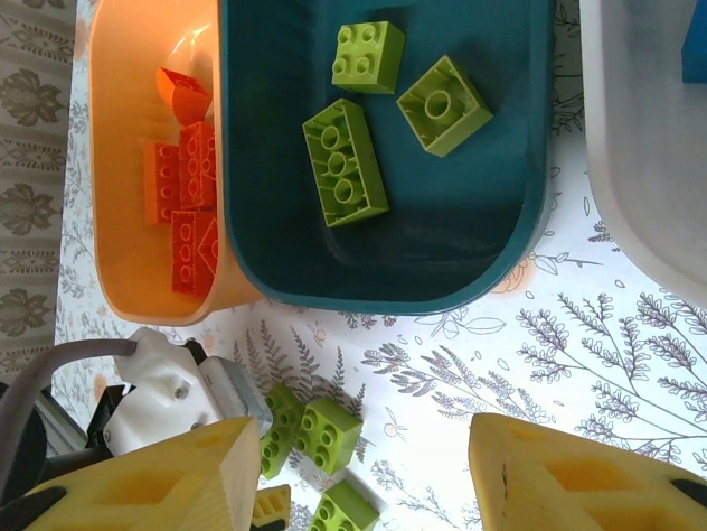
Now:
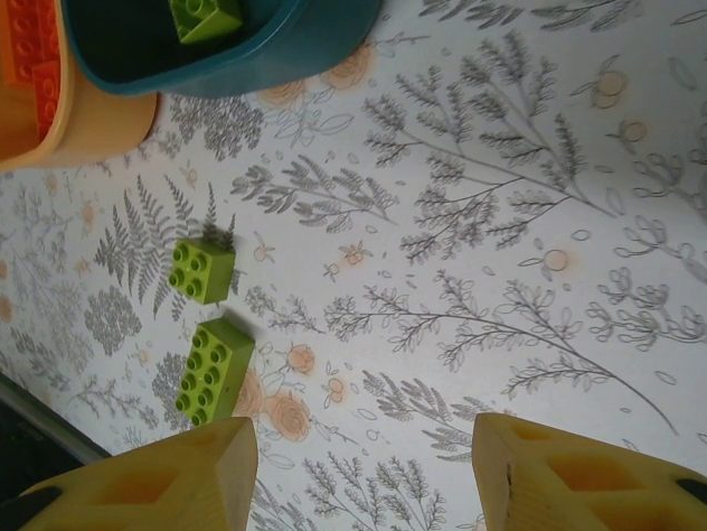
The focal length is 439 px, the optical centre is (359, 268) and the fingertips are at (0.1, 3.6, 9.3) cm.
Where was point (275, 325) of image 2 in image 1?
[403, 504]
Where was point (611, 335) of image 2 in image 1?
out of view
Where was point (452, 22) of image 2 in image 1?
[628, 256]
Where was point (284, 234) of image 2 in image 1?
[420, 418]
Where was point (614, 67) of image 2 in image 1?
out of view
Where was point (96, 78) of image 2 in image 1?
[254, 277]
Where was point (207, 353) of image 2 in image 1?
[334, 527]
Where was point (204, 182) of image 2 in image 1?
[333, 343]
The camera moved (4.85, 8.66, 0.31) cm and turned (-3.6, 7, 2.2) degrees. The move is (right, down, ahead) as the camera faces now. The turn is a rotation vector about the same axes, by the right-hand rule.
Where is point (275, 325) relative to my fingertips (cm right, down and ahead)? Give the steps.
Same point in image 1: (403, 504)
Lens distortion: small
Corrected for the turn = (403, 504) rotated by (3.6, -7, -2.2) degrees = (357, 468)
Shift in y = 468 - 325 = 143 px
Pixels from centre = 468 - 268 = 200 px
Depth = (focal length · move down - pixels from centre · move ahead) / shift = (439 · 8.66 - 200 · 0.31) / 143 = (3801.74 - 62) / 143 = 3739.74 / 143 = 26.2 cm
Right of the camera = (x - centre x) · depth / focal length = (275 - 359) · 26.2 / 439 = -5.0 cm
Down from the camera = (y - centre y) · depth / focal length = (325 - 268) · 26.2 / 439 = 3.4 cm
Offset = (right, down, depth) - fingertips = (-5.0, 3.4, 26.2) - (0.1, 3.6, 9.3) = (-5.1, -0.2, 16.9) cm
Would closing now pinch that exact spot? no
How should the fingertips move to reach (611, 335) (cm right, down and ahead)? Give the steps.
Same point in image 1: out of view, so can't triangulate
Estimated depth ≈ 17.1 cm
Right of the camera ≈ 10.0 cm
Down from the camera ≈ 2.6 cm
Offset = (right, down, depth) - fingertips = (10.0, 2.6, 17.1) - (0.1, 3.6, 9.3) = (9.9, -1.0, 7.8) cm
Would closing now pinch that exact spot? no
